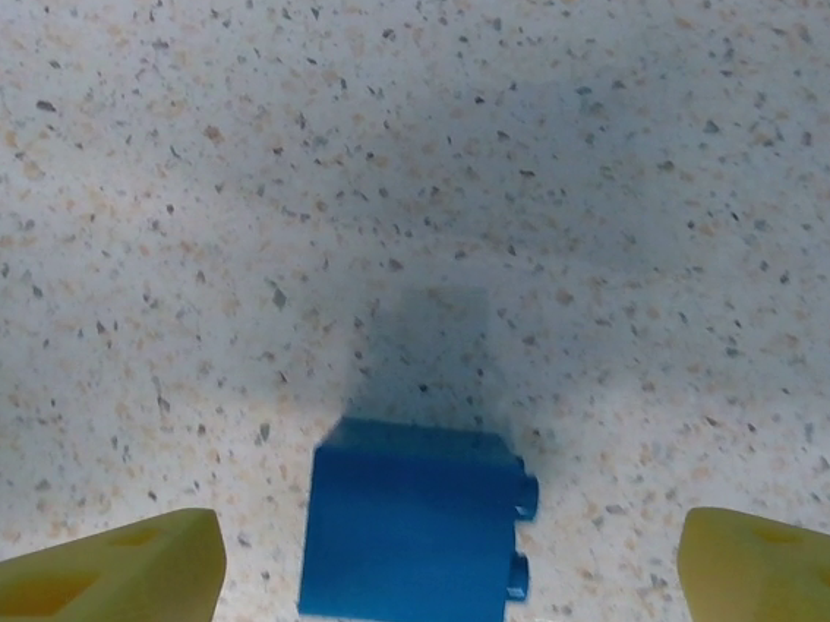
* **forward gap from the fingertips along the gripper's pointing direction to the blue block near (409,529) (centimetres):** 0.8
* **the blue block near (409,529) lateral position vs fingertips (centimetres; positive means right):** -0.7
